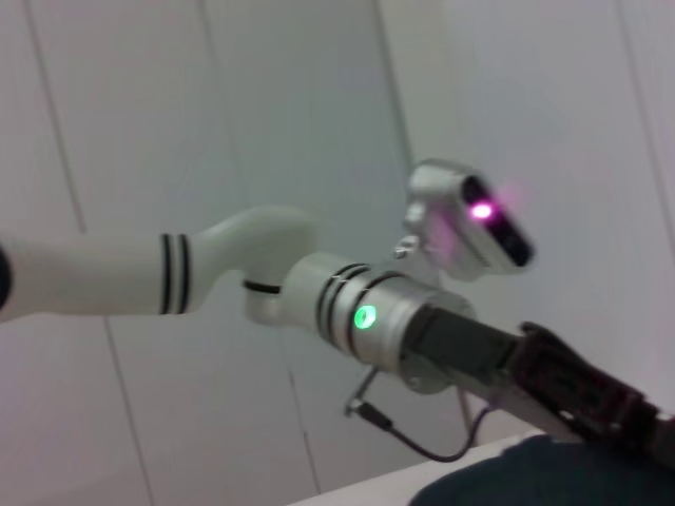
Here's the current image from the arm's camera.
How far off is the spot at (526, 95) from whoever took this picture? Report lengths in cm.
82.4 centimeters.
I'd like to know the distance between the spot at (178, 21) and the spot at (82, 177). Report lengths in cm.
31.1 centimeters.
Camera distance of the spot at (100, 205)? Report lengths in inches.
43.1 inches.
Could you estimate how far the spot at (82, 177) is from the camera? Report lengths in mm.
1087 millimeters.
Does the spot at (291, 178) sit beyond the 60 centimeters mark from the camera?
Yep.
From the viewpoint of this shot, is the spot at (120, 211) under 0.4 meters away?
Nope.
